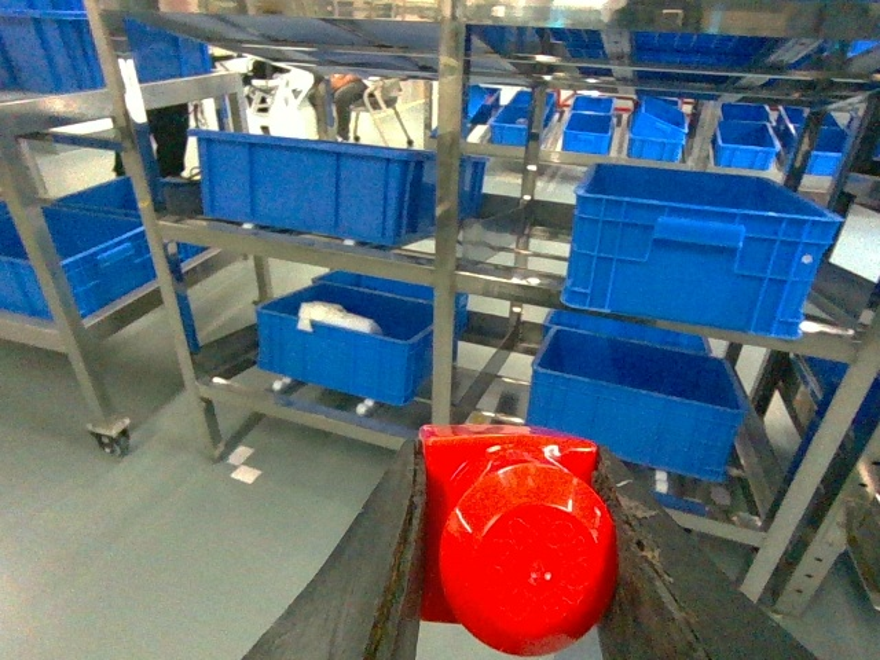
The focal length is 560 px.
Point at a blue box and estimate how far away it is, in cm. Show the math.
Pixel: (707, 248)
Endpoints: (573, 229), (817, 264)
Apparent span = sqrt((817 - 573)^2 + (264 - 229)^2) = 246 px
Actual span ≈ 30.6 cm
Distance from the camera = focal length * actual span / apparent span = 560 * 30.6 / 246 = 69.7 cm
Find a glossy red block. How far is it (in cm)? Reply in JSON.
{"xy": [520, 542], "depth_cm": 7.5}
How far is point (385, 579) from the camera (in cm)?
6.7
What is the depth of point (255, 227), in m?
1.14
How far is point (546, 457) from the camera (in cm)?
8.6
